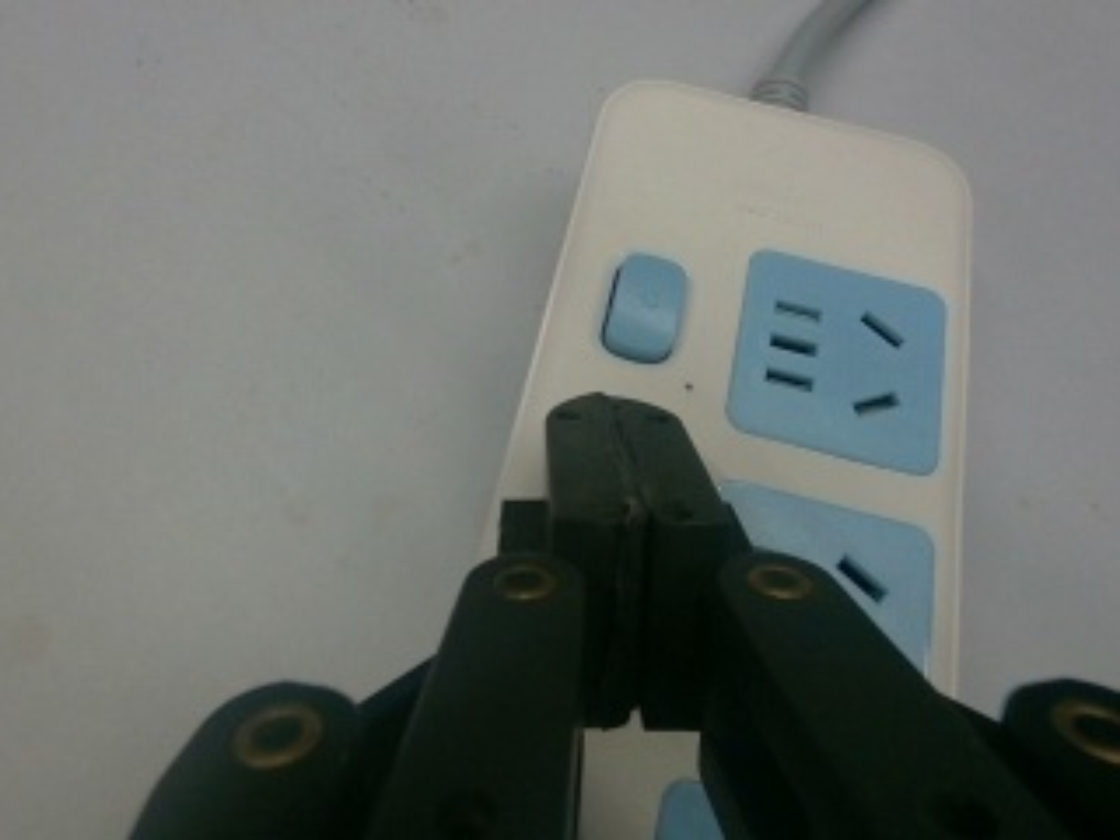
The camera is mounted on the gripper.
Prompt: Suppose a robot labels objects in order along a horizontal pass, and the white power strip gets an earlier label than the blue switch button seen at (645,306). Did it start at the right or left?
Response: right

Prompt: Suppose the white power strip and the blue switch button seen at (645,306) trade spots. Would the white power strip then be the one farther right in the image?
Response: no

